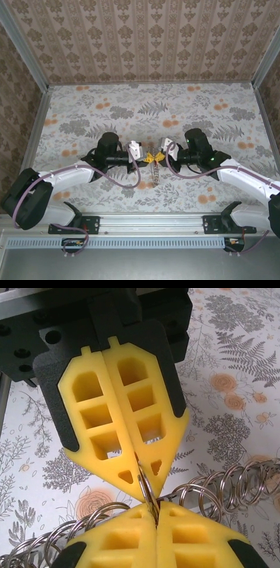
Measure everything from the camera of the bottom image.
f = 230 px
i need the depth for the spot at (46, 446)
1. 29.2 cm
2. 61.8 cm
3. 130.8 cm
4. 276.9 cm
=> 1.
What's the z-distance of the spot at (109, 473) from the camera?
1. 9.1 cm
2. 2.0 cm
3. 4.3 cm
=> 1.
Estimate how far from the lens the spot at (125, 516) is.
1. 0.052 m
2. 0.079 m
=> 2.
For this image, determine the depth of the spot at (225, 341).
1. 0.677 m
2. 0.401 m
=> 2.
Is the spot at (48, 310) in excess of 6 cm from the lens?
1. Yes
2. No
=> 1.
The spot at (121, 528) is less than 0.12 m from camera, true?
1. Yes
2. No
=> 1.
